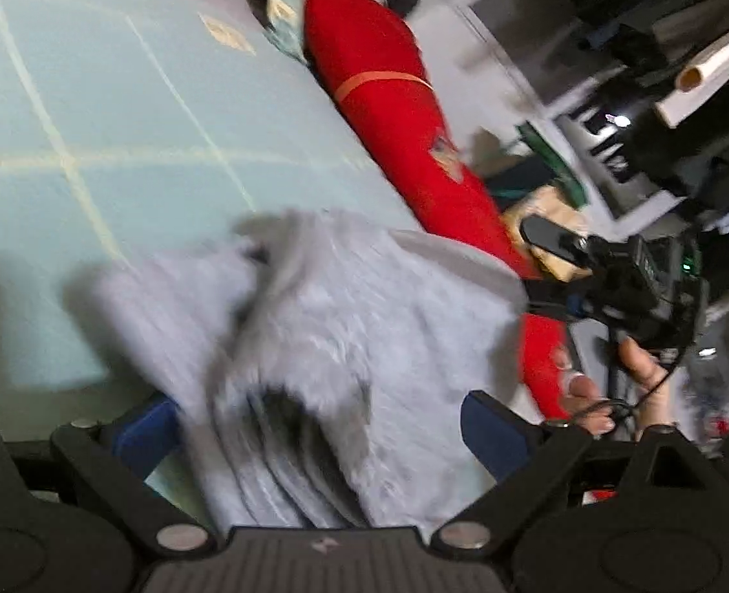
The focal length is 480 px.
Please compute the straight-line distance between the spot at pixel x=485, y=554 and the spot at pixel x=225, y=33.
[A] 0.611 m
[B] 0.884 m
[A] 0.611 m
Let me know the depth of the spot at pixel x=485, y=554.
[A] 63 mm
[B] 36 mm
[A] 63 mm
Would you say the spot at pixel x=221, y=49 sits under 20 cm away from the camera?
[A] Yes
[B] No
[B] No
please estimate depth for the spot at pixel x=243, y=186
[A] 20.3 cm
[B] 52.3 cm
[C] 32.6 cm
[C] 32.6 cm
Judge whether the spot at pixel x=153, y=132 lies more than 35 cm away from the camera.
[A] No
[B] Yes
[A] No
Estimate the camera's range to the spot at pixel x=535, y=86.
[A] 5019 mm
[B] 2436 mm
[B] 2436 mm
